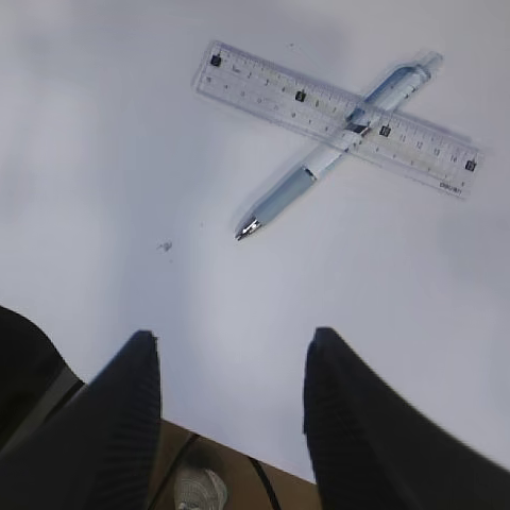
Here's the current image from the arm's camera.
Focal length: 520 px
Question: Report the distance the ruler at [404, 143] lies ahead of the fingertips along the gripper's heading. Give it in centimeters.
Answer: around 18.0 centimeters

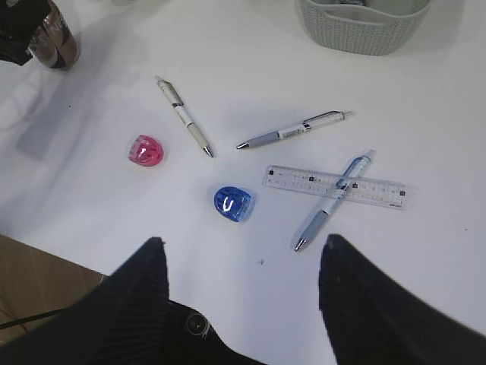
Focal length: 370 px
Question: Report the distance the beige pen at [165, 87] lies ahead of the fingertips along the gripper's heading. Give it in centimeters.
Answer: around 41.4 centimeters

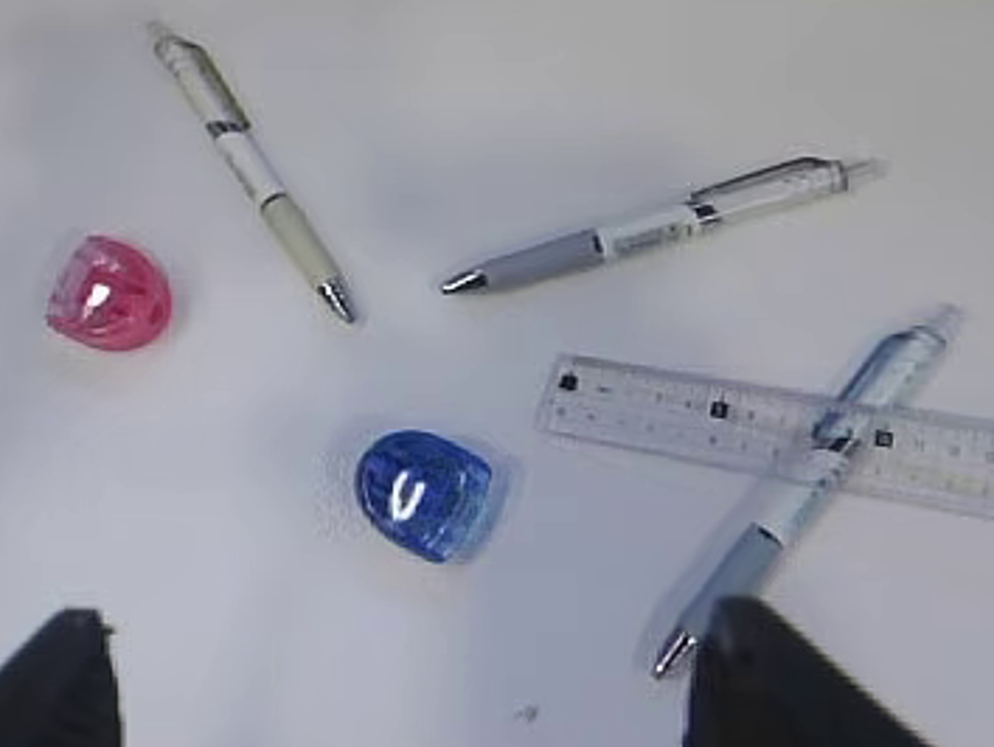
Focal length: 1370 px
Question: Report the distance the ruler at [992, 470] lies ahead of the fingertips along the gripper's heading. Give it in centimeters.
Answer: around 25.8 centimeters

